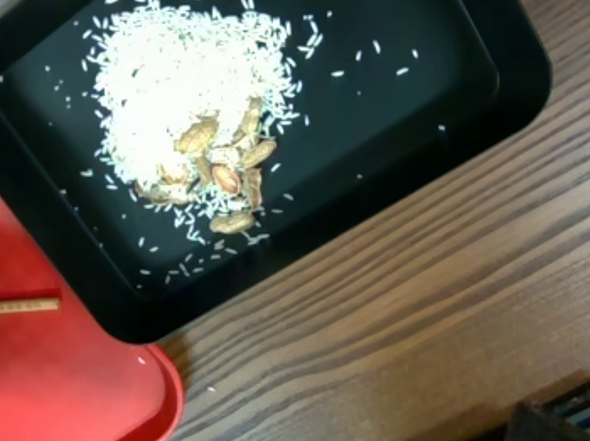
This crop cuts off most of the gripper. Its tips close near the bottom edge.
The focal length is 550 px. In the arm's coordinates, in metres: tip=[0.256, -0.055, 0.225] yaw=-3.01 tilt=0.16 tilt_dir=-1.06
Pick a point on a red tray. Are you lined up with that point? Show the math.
Red tray: at (75, 394)
Spot straight below the gripper: (267, 175)
Offset right in the image ≈ -0.129 m
Offset up in the image ≈ -0.156 m
Image right, in the arm's axes = (cos(yaw), sin(yaw)) = (cos(-3.01), sin(-3.01)) = (-0.991, -0.131)
Image up, in the arm's axes = (-sin(yaw), cos(yaw)) = (0.131, -0.991)
Move = offset right × image right + offset up × image up = -0.129 × (-0.991, -0.131) + (-0.156) × (0.131, -0.991) = (0.107, 0.171) m
Goal = tip + move = (0.256, -0.055) + (0.107, 0.171) = (0.363, 0.116) m
Distance to move = √(0.107² + 0.171²) = 0.202 m
Lined up (within 0.02 m)? 0.202 ≥ 0.02, so no
